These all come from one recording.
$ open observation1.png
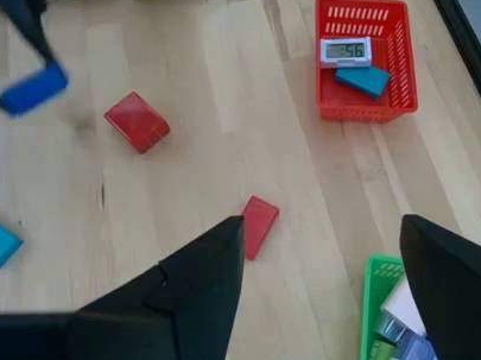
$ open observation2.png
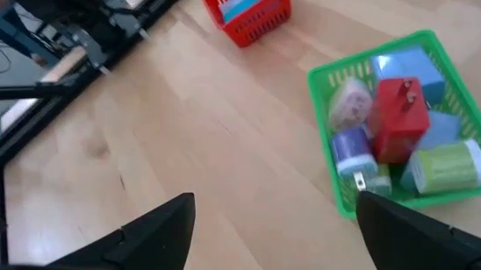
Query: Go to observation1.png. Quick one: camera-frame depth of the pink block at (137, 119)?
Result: 432 mm
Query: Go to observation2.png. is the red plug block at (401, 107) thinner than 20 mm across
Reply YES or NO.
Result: NO
